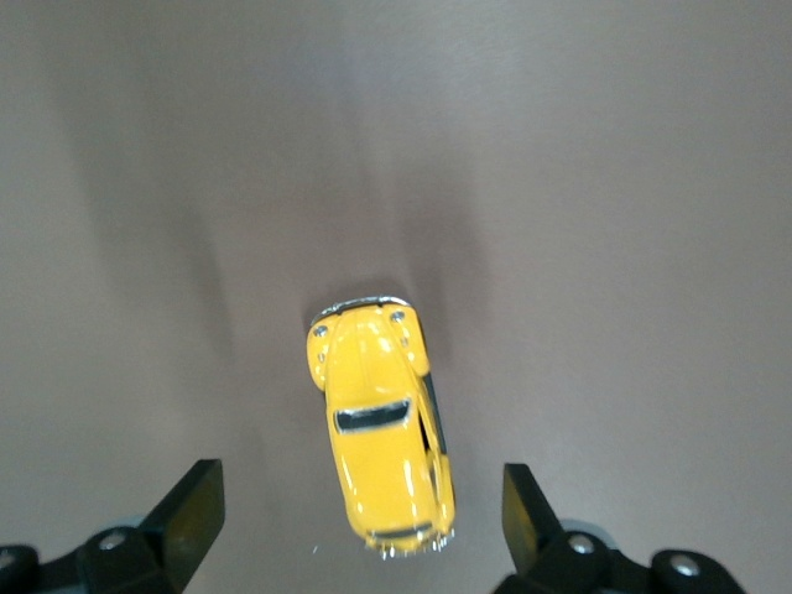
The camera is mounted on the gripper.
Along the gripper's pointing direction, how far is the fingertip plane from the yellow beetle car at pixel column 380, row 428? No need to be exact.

Ignoring sideways offset, the yellow beetle car at pixel column 380, row 428 is ahead of the fingertips along the gripper's pointing direction by 1 centimeter.

